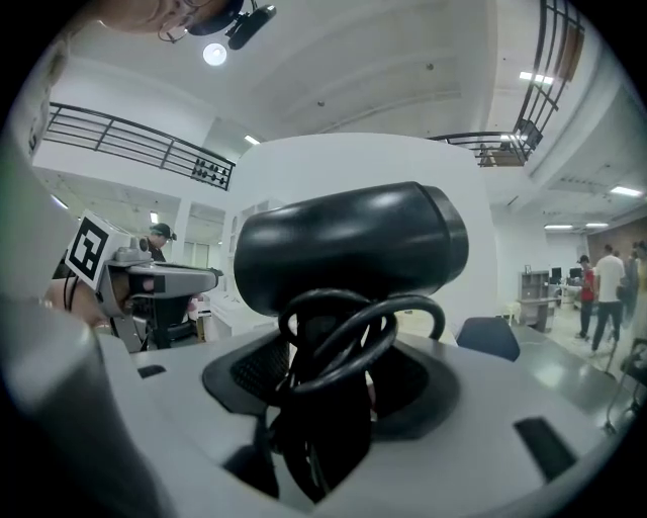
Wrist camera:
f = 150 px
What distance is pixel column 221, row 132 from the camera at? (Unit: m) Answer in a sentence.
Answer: The z-distance from the camera to pixel column 221, row 132 is 2.88 m.
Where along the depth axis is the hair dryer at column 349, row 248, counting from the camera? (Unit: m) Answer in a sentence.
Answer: In this image, the depth of the hair dryer at column 349, row 248 is roughly 0.08 m.
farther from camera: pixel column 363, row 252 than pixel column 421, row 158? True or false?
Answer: false
